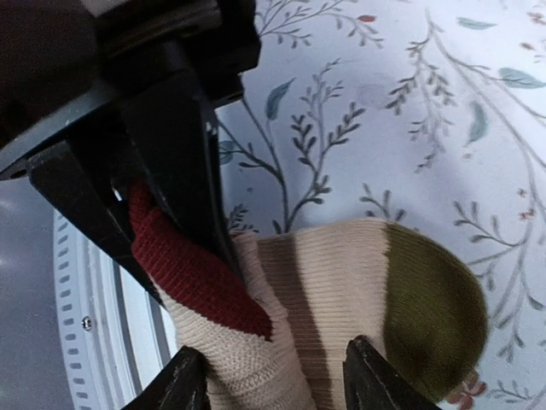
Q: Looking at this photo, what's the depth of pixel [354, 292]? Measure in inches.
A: Around 3.9 inches.
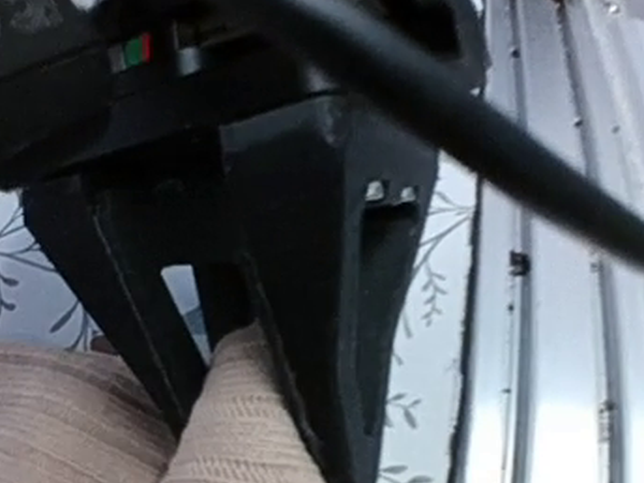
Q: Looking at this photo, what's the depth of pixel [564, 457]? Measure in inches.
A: Around 6.2 inches.
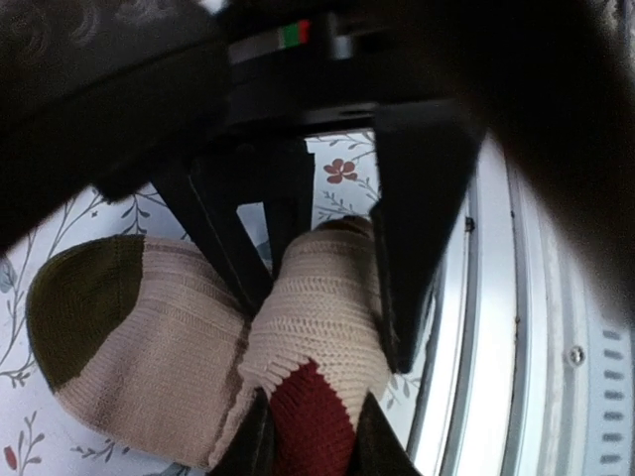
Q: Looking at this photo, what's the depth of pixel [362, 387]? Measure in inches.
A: Around 3.1 inches.
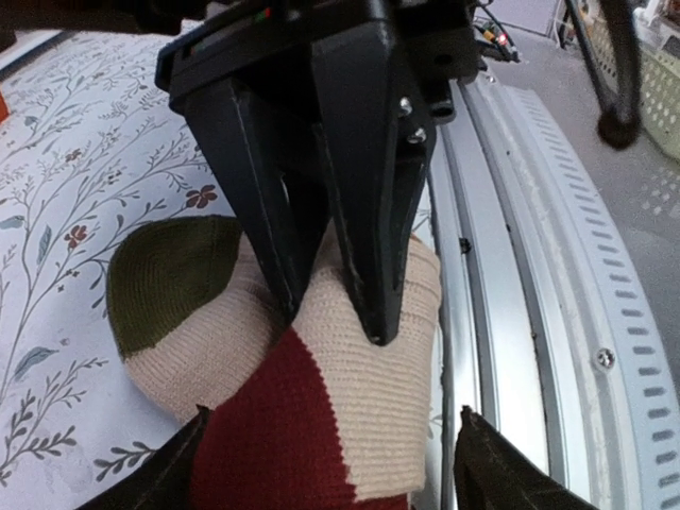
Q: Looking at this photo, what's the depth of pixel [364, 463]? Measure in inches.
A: Around 2.5 inches.
